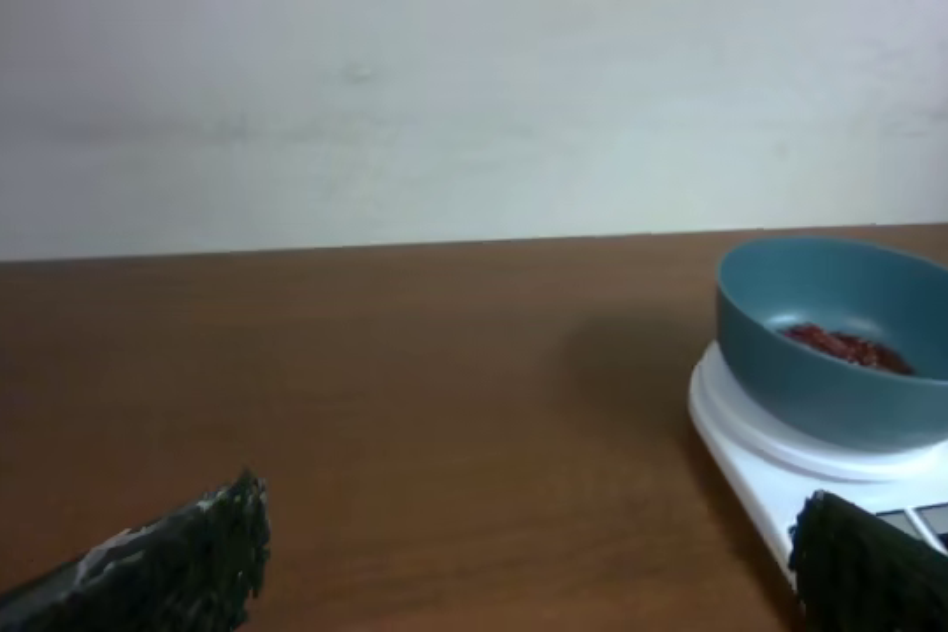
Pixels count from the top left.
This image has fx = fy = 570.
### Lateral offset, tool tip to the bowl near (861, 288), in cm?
Approximately 21.9 cm right.

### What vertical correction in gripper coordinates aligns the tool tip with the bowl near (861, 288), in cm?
The gripper should go 8.1 cm down.

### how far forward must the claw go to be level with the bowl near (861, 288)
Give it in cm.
Roughly 28.6 cm.

